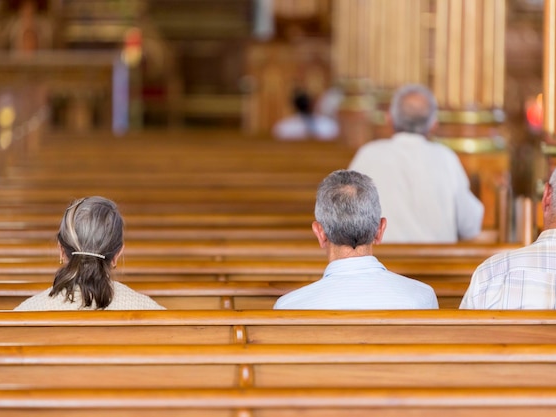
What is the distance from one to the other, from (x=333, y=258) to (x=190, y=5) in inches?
1039

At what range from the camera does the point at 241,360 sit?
4.77 meters

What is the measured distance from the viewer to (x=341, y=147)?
58.4ft

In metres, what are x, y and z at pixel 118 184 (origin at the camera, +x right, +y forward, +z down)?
(-0.94, 13.14, -0.14)

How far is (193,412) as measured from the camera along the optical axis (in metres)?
4.37

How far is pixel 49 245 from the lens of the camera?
8477 mm

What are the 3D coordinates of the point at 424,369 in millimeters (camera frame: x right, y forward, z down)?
(318, 4828, 350)

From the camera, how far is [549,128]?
8867 mm

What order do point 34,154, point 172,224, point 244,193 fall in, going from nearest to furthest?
point 172,224
point 244,193
point 34,154

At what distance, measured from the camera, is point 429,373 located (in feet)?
15.8

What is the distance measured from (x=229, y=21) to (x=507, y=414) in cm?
2772

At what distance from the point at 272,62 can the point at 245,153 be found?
35.2 feet

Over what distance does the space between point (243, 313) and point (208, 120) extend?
26.0m

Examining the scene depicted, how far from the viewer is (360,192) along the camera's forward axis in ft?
19.5

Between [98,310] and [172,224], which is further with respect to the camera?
[172,224]

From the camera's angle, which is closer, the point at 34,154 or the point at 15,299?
the point at 15,299

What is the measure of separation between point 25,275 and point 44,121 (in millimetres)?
12580

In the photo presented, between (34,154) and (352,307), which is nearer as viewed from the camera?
(352,307)

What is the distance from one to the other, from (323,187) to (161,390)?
5.70ft

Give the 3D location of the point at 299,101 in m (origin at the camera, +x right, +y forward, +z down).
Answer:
(0.21, 21.47, -1.03)

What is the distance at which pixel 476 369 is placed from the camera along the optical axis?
4.85 m

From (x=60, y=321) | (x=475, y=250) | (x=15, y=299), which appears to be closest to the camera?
(x=60, y=321)

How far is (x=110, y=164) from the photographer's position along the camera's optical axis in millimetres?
14922
